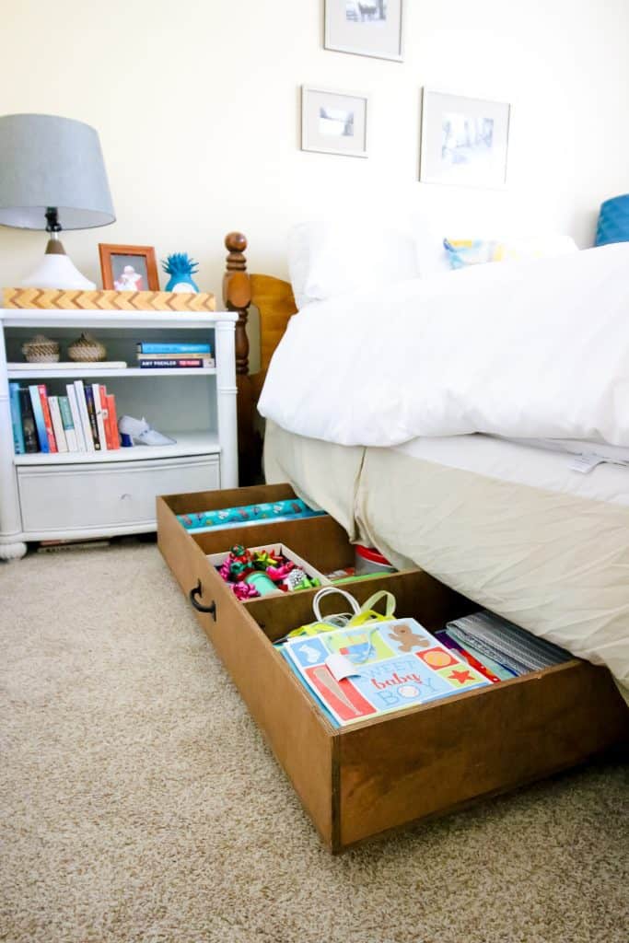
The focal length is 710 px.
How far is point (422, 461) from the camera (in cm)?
150.5
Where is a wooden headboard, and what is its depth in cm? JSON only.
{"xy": [272, 332], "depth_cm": 257.1}
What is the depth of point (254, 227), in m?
2.607
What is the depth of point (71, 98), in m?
2.318
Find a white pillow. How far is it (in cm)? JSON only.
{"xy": [347, 259], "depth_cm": 224.7}
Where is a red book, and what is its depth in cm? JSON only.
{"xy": [47, 418], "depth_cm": 209.3}
